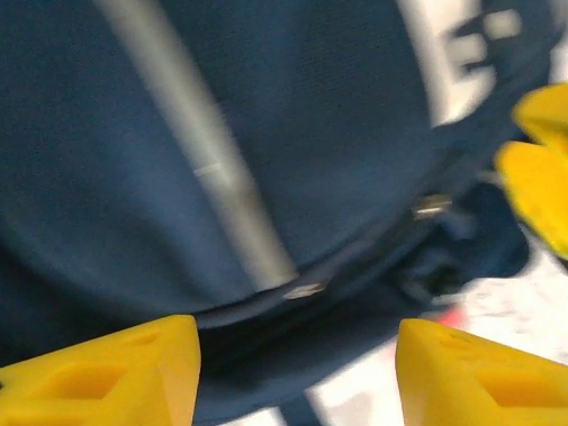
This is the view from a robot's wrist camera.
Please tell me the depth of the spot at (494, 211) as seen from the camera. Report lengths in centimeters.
Around 25.8 centimeters

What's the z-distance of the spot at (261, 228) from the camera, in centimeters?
Around 14.6 centimeters

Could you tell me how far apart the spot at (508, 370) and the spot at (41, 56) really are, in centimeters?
Around 12.3 centimeters

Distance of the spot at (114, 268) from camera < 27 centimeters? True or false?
True

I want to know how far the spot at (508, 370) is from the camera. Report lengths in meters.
Around 0.070 meters

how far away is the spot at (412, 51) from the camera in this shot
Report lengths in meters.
Around 0.184 meters

